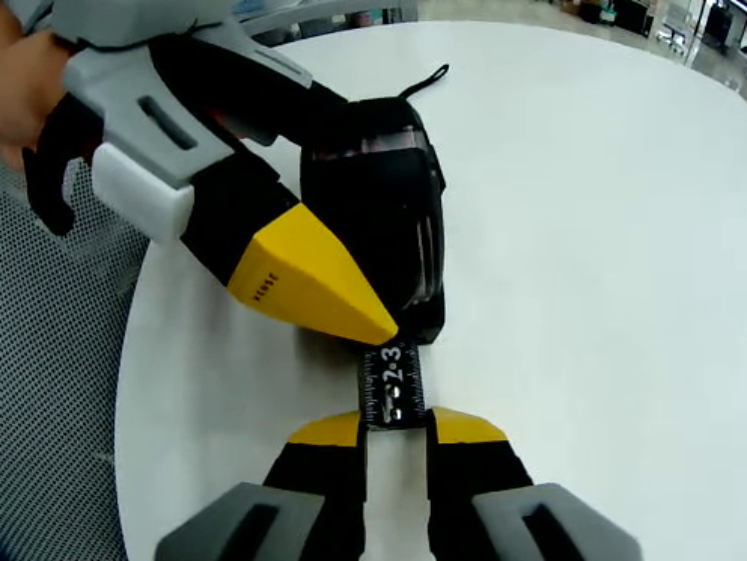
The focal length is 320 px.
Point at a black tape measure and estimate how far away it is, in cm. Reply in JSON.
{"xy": [389, 379], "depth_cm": 11.2}
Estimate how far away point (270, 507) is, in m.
0.050
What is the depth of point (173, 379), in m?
0.136
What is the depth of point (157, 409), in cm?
12.6
